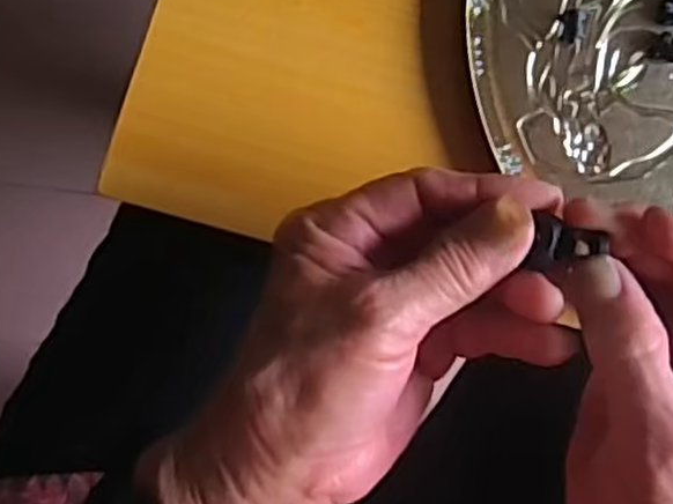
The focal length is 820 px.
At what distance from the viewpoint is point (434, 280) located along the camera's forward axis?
0.256 meters

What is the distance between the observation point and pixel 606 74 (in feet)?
1.141

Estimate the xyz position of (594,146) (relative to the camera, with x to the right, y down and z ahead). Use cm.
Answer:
(11.2, -4.7, 34.7)

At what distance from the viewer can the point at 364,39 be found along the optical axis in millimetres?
346

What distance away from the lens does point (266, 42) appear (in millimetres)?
345

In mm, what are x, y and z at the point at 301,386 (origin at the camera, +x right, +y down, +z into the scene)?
(-10, 37, 250)

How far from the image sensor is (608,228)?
0.255 metres

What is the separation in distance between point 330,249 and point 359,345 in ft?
0.118

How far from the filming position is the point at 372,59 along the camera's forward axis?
0.347m

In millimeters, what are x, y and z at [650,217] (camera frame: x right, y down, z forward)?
(98, -11, 251)

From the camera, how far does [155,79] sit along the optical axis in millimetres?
341

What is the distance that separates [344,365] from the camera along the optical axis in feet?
0.812

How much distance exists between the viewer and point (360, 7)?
0.344 metres
